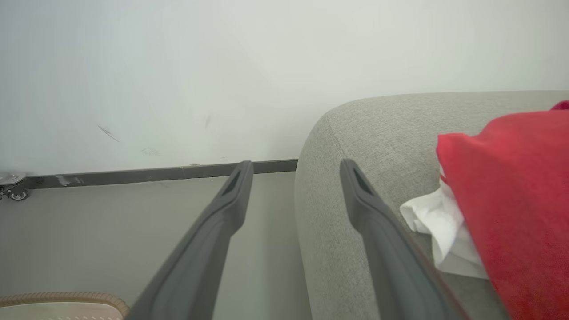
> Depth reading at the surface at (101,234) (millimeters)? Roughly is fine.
about 549 mm
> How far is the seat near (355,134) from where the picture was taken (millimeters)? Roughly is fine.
about 257 mm
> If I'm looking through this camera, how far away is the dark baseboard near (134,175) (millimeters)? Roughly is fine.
about 690 mm
